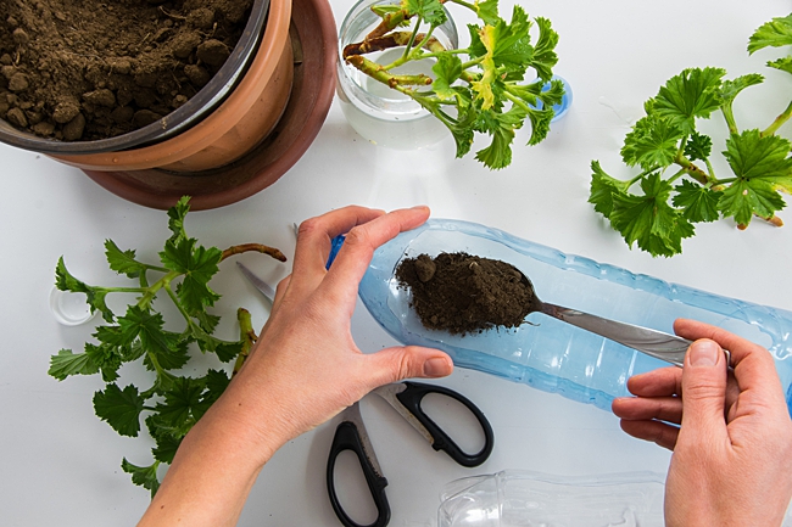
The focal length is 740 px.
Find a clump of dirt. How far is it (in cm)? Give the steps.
Position in the image: (464, 292)
Endpoints: (396, 278), (531, 303)
Apparent size = √((531 − 396)² + (303 − 278)²) = 137 px
Physical size ≈ 8.7 cm
Distance from the camera = focal length × physical size / apparent size = 740 × 8.7 / 137 = 47.0 cm
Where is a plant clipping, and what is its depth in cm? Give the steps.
Position in the image: (159, 341)
Endpoints: (132, 480), (188, 197)
Apparent size = √((188 − 132)² + (480 − 197)²) = 288 px
Physical size ≈ 18.3 cm
Distance from the camera = focal length × physical size / apparent size = 740 × 18.3 / 288 = 47.0 cm
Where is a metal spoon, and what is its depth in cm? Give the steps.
Position in the image: (618, 331)
Endpoints: (523, 282), (730, 360)
Apparent size = √((730 − 523)² + (360 − 282)²) = 221 px
Physical size ≈ 13.6 cm
Distance from the camera = focal length × physical size / apparent size = 740 × 13.6 / 221 = 45.5 cm
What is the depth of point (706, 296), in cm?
53.8
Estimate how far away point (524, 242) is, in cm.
53.6
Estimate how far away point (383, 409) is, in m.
0.521
